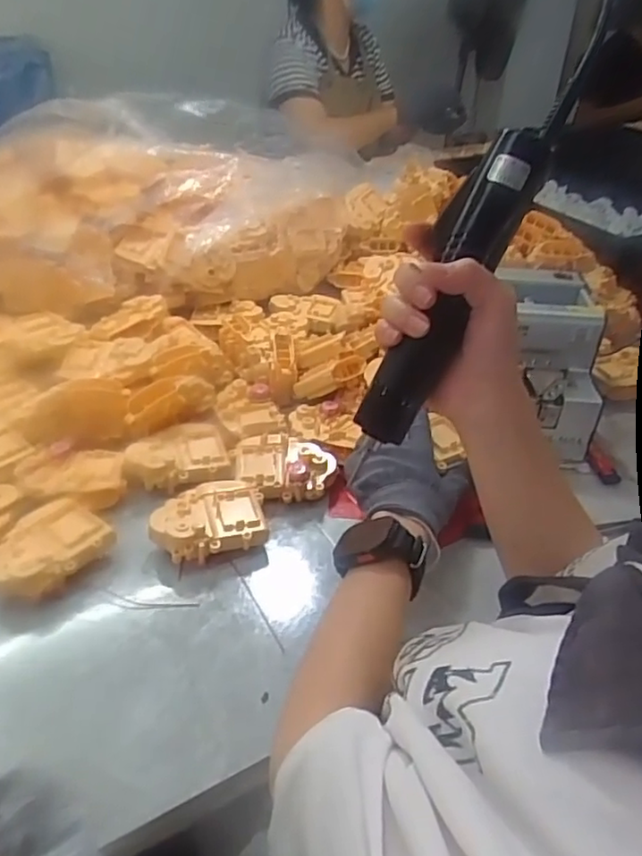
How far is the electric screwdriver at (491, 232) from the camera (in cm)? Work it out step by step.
Edges: (599, 29), (388, 444)
Physical span across the view ≈ 27.7 cm
Apparent span = √((599 − 388)² + (444 − 29)²) = 466 px
Focal length ≈ 640 px
Depth = focal length × physical span ÷ apparent span = 640 × 27.7 ÷ 466 = 38.0 cm
